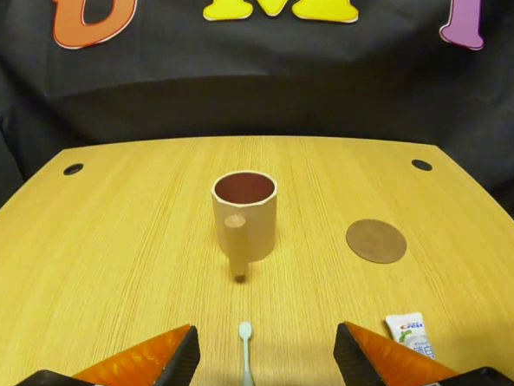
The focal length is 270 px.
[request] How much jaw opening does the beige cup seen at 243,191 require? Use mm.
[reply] Close to 62 mm.
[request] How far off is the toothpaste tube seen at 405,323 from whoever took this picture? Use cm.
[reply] 22.8 cm, roughly.
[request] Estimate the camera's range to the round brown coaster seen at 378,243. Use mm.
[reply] Close to 336 mm.
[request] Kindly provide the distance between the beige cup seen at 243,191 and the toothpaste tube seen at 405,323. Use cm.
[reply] Close to 24.3 cm.
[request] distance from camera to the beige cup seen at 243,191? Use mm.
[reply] 319 mm, roughly.
